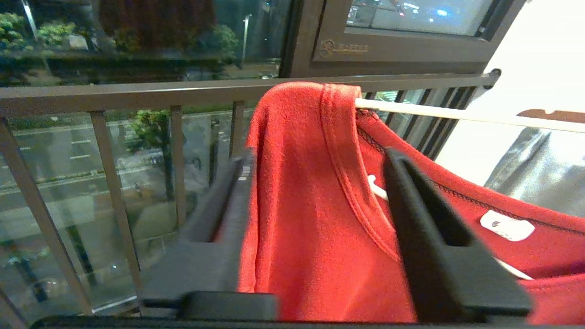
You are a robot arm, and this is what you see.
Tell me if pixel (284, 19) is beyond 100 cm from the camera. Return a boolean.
False
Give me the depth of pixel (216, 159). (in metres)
Somewhere near 0.766 m.
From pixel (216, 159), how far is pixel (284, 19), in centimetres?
Roughly 36.9 cm in a straight line.
